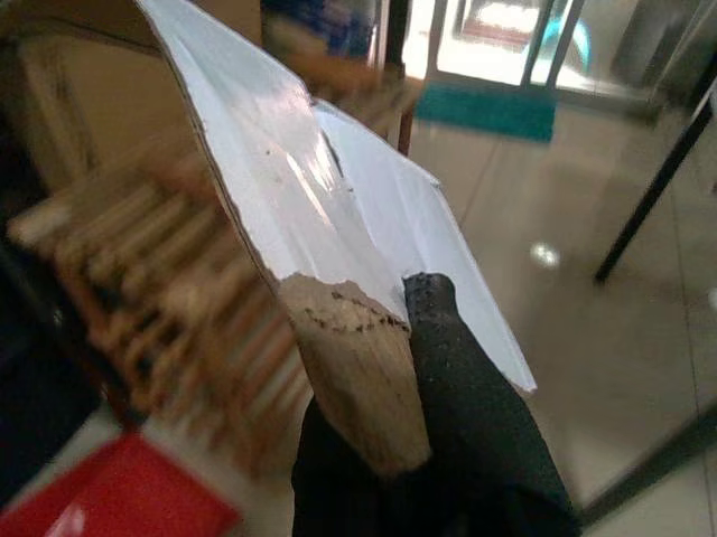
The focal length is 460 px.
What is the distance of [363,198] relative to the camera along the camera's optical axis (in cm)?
14.4

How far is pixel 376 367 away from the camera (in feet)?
0.201

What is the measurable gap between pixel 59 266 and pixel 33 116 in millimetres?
159

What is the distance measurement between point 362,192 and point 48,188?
51.0 centimetres

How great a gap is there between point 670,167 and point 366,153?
86.1cm

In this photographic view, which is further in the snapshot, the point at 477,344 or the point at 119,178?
the point at 119,178

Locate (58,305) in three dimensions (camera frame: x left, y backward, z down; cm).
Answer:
(35.8, -52.9, 4.6)

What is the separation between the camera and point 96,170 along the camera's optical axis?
507mm

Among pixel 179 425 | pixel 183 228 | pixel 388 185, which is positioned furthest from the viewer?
pixel 179 425

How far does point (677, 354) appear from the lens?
2.968 ft

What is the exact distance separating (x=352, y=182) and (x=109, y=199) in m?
0.438

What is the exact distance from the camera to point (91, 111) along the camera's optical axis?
51.7cm

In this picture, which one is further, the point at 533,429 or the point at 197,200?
the point at 197,200

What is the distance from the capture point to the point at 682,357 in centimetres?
89.9

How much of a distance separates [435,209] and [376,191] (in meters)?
0.052

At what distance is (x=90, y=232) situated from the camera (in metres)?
0.446

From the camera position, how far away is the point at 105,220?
45.7 centimetres

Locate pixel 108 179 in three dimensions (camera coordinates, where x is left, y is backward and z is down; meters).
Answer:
(0.283, -0.501, -0.097)

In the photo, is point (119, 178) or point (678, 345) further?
point (678, 345)

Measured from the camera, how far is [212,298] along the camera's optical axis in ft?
1.293

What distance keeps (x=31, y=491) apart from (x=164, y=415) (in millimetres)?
200

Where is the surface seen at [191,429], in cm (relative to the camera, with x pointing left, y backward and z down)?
(28.6, -75.1, 27.1)

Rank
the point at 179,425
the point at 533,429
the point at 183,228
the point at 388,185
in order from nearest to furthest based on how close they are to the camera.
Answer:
the point at 533,429 < the point at 388,185 < the point at 183,228 < the point at 179,425
